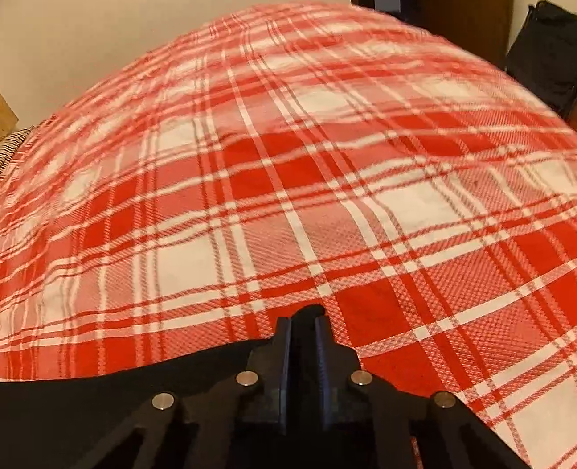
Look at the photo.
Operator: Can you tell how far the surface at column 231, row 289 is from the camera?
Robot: 16 centimetres
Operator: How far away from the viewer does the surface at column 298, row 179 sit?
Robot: 21 centimetres
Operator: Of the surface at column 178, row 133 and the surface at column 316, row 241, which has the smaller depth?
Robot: the surface at column 316, row 241
